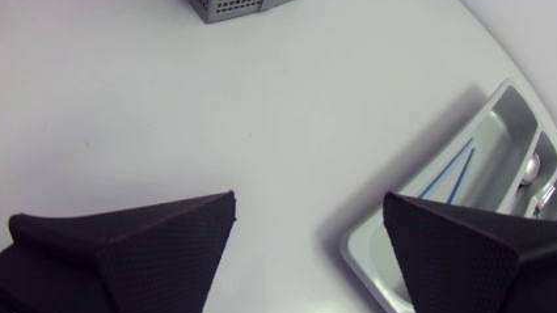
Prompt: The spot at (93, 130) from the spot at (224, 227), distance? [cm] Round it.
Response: My estimate is 17cm.

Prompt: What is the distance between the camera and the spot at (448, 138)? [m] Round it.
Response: Somewhere near 0.31m.

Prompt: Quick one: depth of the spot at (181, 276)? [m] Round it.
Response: About 0.08m.

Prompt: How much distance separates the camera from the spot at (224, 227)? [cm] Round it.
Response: Somewhere near 11cm.

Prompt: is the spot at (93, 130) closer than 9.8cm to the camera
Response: No.

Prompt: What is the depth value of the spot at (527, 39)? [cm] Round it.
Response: Maybe 44cm.

